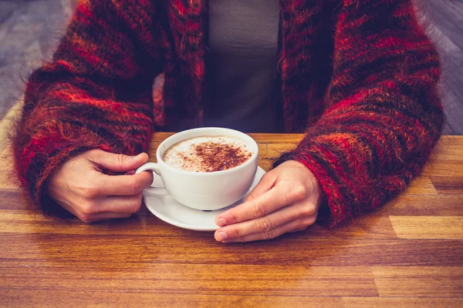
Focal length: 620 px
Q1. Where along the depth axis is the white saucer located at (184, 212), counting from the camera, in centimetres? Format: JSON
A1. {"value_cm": 71.2}

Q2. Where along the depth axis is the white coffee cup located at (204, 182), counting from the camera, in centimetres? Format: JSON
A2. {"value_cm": 66.9}

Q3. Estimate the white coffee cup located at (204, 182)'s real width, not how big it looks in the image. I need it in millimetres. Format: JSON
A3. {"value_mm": 91}

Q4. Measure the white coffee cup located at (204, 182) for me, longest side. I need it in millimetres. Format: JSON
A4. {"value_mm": 130}

